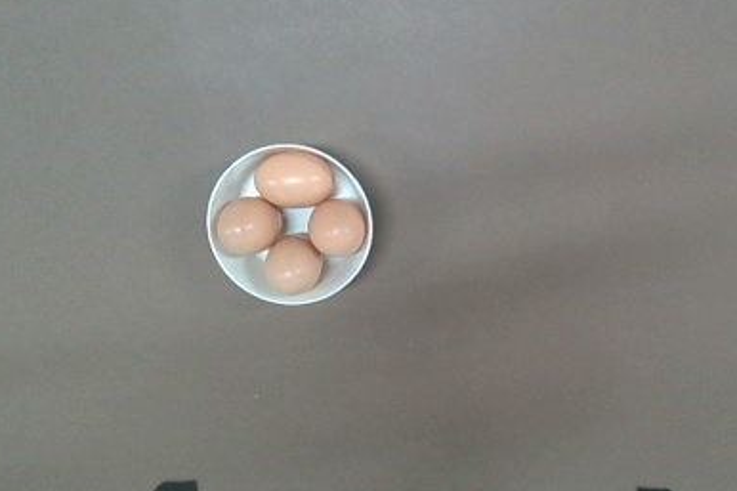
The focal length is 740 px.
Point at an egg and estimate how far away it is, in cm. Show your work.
Position in the image: (291, 178)
Edge pixels: (254, 179), (333, 179)
Apparent size = 333 - 254 = 79 px
Real size ≈ 5.6 cm
Depth = focal length × real size / apparent size = 740 × 5.6 / 79 = 52.5 cm
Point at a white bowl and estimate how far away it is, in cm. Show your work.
Position in the image: (235, 182)
Edge pixels: (231, 166), (348, 283)
Apparent size = √((348 - 231)² + (283 - 166)²) = 165 px
Real size ≈ 12.1 cm
Depth = focal length × real size / apparent size = 740 × 12.1 / 165 = 54.3 cm
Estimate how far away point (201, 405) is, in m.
0.615
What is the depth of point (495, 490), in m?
0.650
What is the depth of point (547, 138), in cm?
57.9
